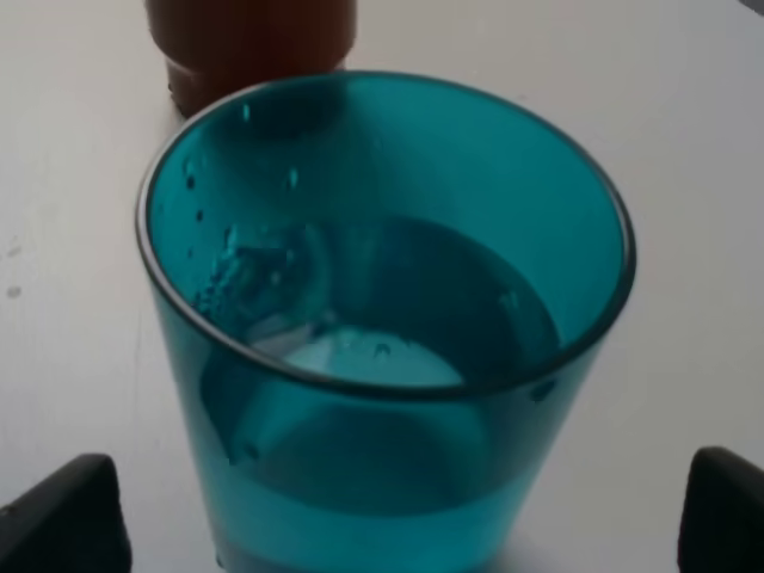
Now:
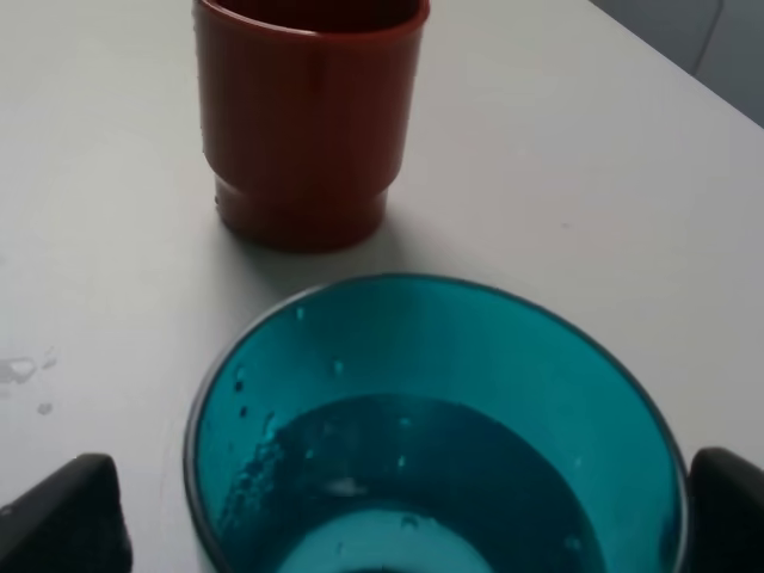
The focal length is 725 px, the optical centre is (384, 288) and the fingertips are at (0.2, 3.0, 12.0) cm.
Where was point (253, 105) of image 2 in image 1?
out of view
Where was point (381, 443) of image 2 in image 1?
[346, 269]
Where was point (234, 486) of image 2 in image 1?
[199, 293]
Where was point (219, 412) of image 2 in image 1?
[171, 205]
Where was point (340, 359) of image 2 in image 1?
[295, 168]
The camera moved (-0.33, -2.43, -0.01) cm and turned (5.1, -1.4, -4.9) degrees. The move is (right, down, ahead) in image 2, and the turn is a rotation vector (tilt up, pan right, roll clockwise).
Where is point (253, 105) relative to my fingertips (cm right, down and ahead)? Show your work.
Match in image 1: out of view, so can't triangulate
Depth ~ 23.9 cm
Right of the camera = (x - centre x) * depth / focal length = (253 - 384) * 23.9 / 725 = -4.3 cm
Down from the camera = (y - centre y) * depth / focal length = (105 - 288) * 23.9 / 725 = -6.0 cm
From the fingertips = (right, down, depth) - fingertips = (-4.3, -6.0, 23.9) - (0.2, 3.0, 12.0) = (-4.5, -9.0, 11.9) cm
Would the fingertips close on that exact spot? no
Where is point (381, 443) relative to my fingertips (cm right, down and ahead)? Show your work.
Match in image 1: (346, 269)
Lens distortion: small
Without the rotation = (346, 269) rotated by (-5.1, 1.4, 4.9) degrees = (363, 331)
Disparity in y = 331 - 443 = -112 px
Pixels from centre = 331 - 288 = 43 px
Depth = (focal length * move down - pixels from centre * move ahead) / disparity = (725 * (-2.43) - 43 * (-0.01)) / (-112) = (-1761.75 - (-0.43)) / (-112) = -1761.32 / (-112) = 15.7 cm
Right of the camera = (x - centre x) * depth / focal length = (381 - 384) * 15.7 / 725 = -0.1 cm
Down from the camera = (y - centre y) * depth / focal length = (443 - 288) * 15.7 / 725 = 3.4 cm
From the fingertips = (right, down, depth) - fingertips = (-0.1, 3.4, 15.7) - (0.2, 3.0, 12.0) = (-0.3, 0.4, 3.7) cm
Would the fingertips close on that exact spot? no
